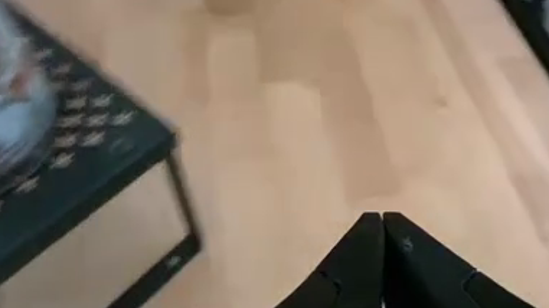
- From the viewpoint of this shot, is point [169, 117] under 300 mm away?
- no
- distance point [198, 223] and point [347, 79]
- 197 mm
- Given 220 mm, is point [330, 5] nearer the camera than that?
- no
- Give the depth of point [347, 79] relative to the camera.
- 427 mm
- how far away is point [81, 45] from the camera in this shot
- 455 mm
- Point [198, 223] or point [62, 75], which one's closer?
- point [62, 75]
